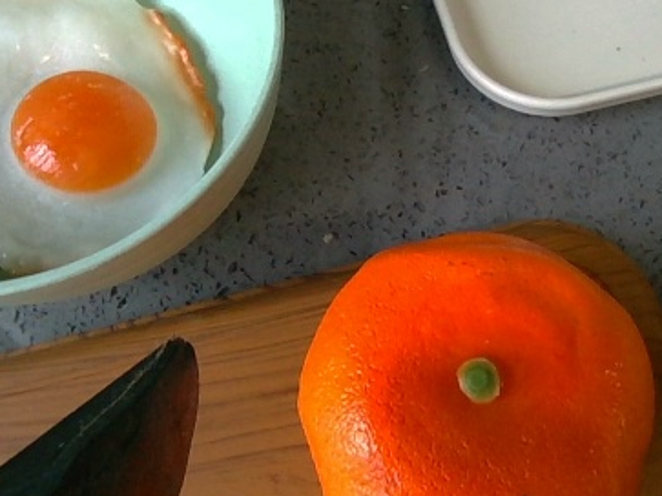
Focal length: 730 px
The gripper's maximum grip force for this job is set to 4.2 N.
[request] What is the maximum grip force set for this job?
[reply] 4.2 N
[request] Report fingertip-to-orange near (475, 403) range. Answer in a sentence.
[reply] The distance from the fingertips to the orange near (475, 403) is 3.1 cm.
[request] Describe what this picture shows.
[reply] An orange citrus fruit rests on a wooden board on a speckled grey surface, with a fried egg in a pale green-blue bowl, part of a white tray, and a dark pointed object at the lower left.
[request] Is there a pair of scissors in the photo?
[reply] No, there isn't.
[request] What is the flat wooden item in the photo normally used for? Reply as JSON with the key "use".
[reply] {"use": "cutting or serving food"}
